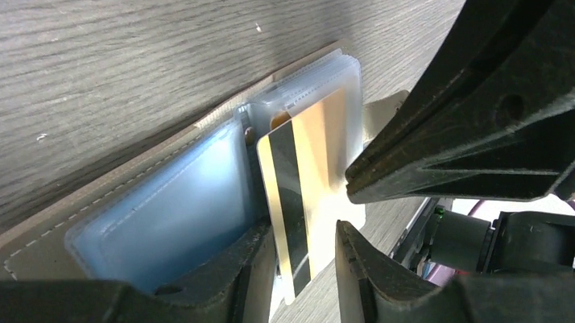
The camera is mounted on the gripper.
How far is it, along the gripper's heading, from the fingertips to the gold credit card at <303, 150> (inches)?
0.6 inches.

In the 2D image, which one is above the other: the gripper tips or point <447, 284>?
The gripper tips.

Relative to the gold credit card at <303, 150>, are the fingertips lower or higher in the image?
Lower.

